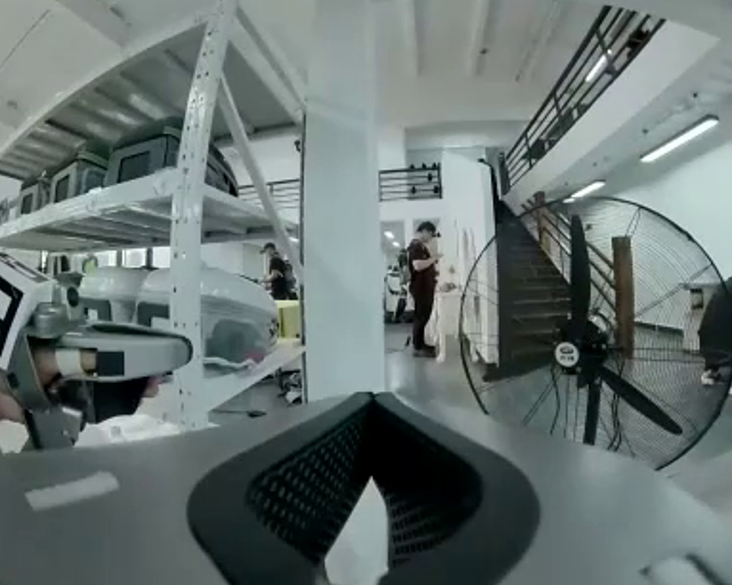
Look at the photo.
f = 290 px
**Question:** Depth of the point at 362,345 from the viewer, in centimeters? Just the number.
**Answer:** 86.4

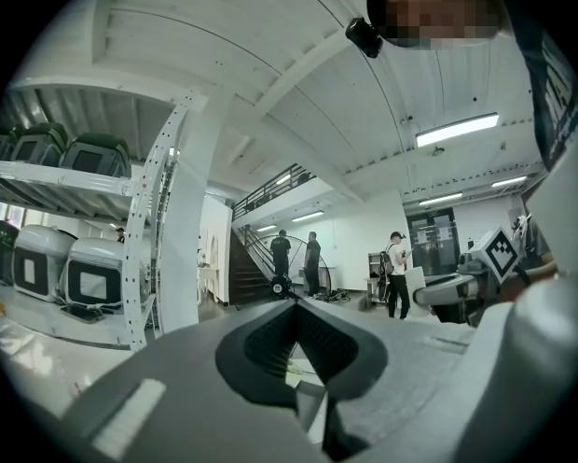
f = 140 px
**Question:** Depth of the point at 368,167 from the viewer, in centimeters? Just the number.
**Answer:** 217.8

